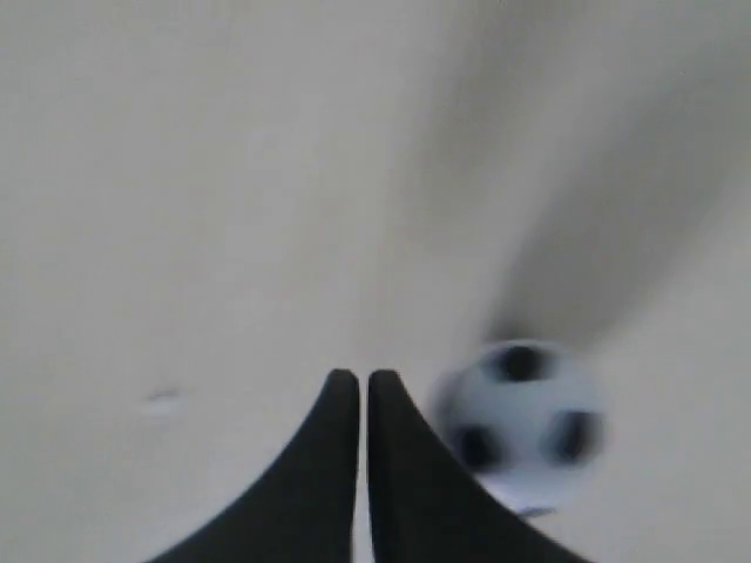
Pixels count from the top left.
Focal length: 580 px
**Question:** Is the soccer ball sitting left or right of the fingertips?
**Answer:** Right.

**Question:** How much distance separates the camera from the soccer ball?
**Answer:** 0.103m.

